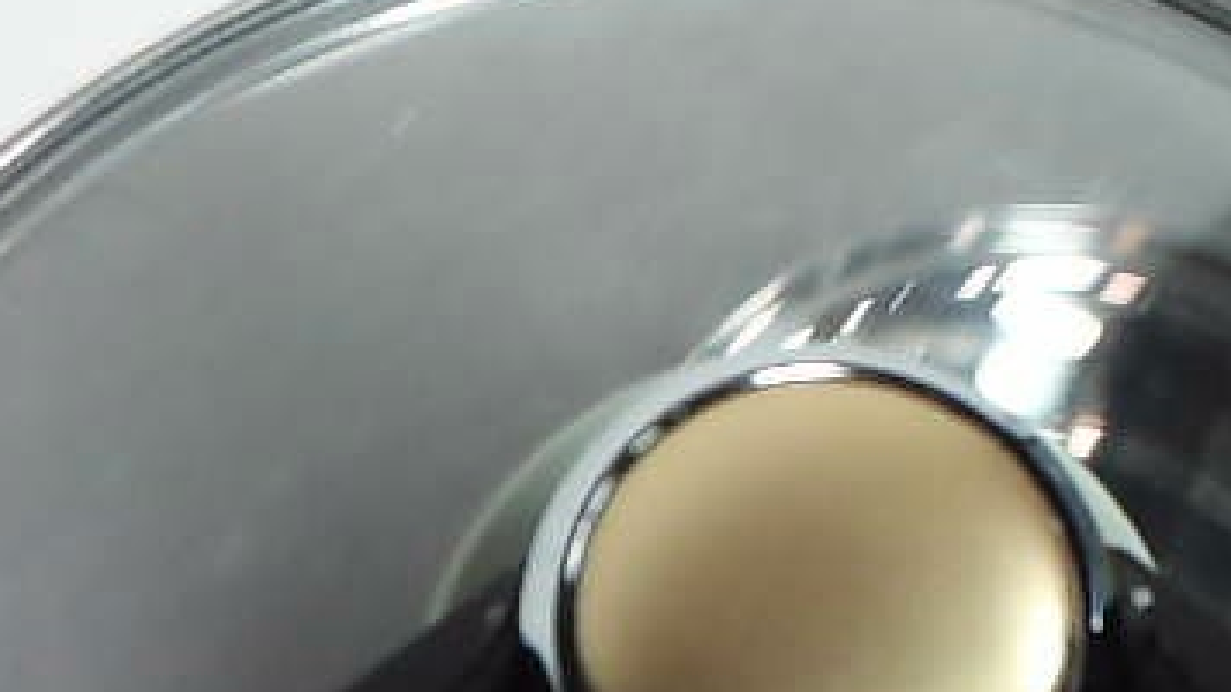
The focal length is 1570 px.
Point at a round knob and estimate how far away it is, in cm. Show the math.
Position in the image: (831, 614)
Edges: (575, 654), (1081, 608)
Size in pixels = sqrt((1081 - 575)**2 + (654 - 608)**2) = 508 px
Real size ~ 3.5 cm
Distance from the camera = focal length * real size / size in pixels = 1570 * 3.5 / 508 = 10.8 cm
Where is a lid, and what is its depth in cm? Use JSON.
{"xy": [146, 451], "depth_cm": 55.4}
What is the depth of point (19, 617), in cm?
53.5
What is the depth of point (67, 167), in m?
0.212
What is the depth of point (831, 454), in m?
0.113
